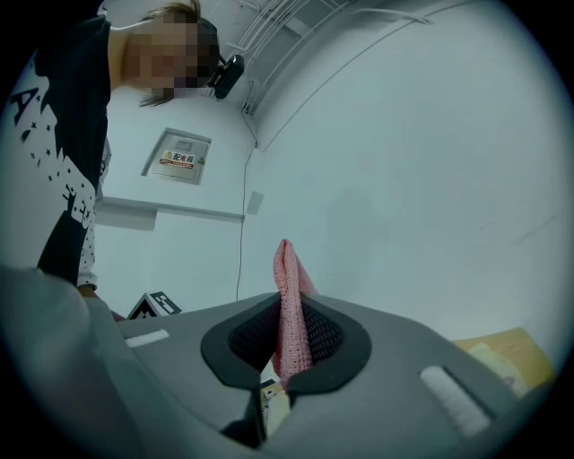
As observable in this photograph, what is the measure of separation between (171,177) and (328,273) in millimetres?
1263

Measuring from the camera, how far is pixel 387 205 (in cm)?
39.3

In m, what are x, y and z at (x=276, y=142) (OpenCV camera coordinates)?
(-0.099, -0.716, 1.052)

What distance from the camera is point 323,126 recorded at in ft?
2.147

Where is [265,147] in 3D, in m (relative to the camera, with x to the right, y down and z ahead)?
(-0.215, -0.761, 1.188)

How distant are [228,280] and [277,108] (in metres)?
1.662

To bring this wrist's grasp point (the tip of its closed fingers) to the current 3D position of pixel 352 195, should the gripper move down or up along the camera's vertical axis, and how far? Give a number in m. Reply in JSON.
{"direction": "up", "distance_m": 0.174}

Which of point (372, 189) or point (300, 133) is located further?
point (300, 133)

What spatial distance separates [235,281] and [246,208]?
58.9cm

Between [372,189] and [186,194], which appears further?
[186,194]

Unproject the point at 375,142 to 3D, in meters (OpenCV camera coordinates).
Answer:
(0.342, -0.327, 0.428)

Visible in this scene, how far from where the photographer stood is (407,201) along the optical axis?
0.339 meters

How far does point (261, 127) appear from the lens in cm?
136.4

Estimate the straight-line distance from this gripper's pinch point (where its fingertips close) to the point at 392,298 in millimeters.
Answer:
445

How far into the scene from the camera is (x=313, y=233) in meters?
0.640

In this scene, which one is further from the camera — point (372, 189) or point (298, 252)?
point (298, 252)

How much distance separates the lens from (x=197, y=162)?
98.8 centimetres

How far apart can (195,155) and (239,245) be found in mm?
901

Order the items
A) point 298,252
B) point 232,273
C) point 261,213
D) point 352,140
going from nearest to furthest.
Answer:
point 352,140
point 298,252
point 232,273
point 261,213

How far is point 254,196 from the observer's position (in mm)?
1078

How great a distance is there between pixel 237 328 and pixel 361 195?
54.1cm

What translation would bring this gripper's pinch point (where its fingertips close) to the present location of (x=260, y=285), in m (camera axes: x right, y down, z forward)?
(-0.201, 0.392, 0.851)

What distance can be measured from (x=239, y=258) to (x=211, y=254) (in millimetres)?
220

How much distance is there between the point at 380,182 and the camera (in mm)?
413

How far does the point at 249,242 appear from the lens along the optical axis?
1092 millimetres

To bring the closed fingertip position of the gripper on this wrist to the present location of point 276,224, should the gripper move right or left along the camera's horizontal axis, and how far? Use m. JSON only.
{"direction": "left", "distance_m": 0.070}

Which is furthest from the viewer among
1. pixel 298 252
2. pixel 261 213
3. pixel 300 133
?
pixel 261 213
